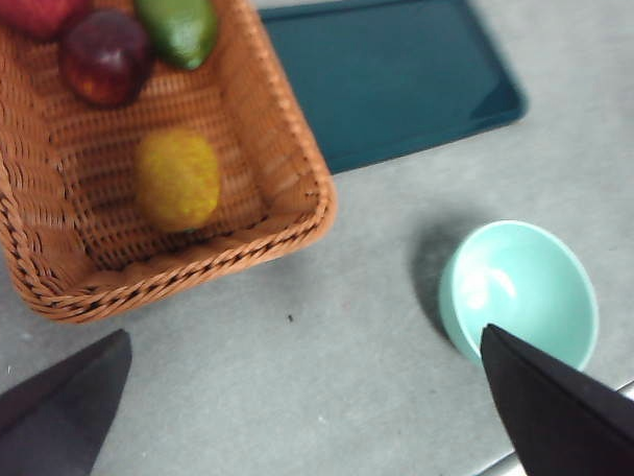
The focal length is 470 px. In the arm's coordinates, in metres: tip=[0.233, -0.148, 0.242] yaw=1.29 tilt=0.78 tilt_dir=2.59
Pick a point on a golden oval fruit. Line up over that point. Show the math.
Golden oval fruit: pixel (177, 179)
Spot straight below the gripper: (230, 390)
Offset right in the image ≈ -0.046 m
Offset up in the image ≈ 0.123 m
Image right, in the arm's axes = (cos(yaw), sin(yaw)) = (cos(1.29), sin(1.29)) = (0.277, 0.961)
Image up, in the arm's axes = (-sin(yaw), cos(yaw)) = (-0.961, 0.277)
Move = offset right × image right + offset up × image up = -0.046 × (0.277, 0.961) + 0.123 × (-0.961, 0.277) = (-0.131, -0.010) m
Target = tip + move = (0.233, -0.148) + (-0.131, -0.010) = (0.102, -0.158) m
Distance to move = √((-0.131)² + (-0.010)²) = 0.131 m
Lined up before the move (within 0.02 m)? 0.131 ≥ 0.02, so no
